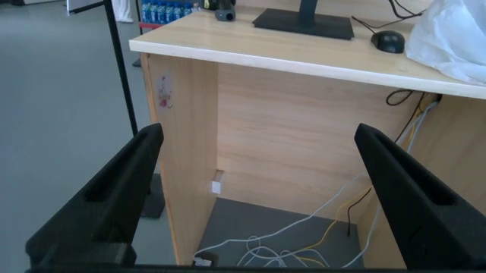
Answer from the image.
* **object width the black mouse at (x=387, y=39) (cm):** 6.5
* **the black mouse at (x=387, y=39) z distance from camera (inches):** 18.9
